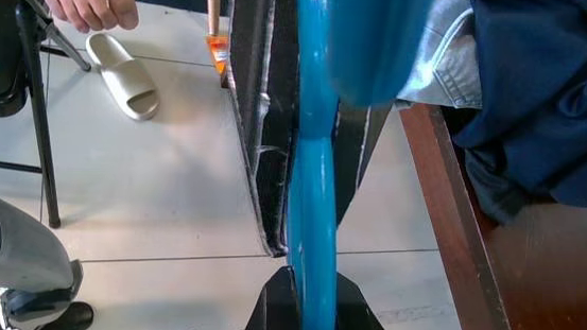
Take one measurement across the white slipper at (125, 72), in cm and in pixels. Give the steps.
Physical size: about 9.6 cm
Edges: (106, 85), (140, 64)
Size in the image = sqrt((140 - 106)^2 + (85 - 64)^2) = 40 px
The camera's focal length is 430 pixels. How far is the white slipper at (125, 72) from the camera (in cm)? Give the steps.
Depth = focal length * physical size / size in the image = 430 * 9.6 / 40 = 103.2 cm
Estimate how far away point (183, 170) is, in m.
1.031
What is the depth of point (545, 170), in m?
0.351
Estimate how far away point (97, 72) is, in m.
1.034
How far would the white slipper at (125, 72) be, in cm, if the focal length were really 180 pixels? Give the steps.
Depth = focal length * physical size / size in the image = 180 * 9.6 / 40 = 43.2 cm
